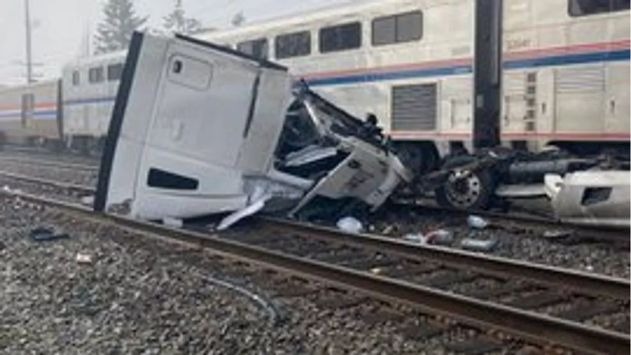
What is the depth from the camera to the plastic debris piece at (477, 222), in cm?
1126.6
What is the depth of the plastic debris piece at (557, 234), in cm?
1025.8
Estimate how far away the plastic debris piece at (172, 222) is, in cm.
1148.4
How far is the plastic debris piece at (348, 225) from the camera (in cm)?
1153.1
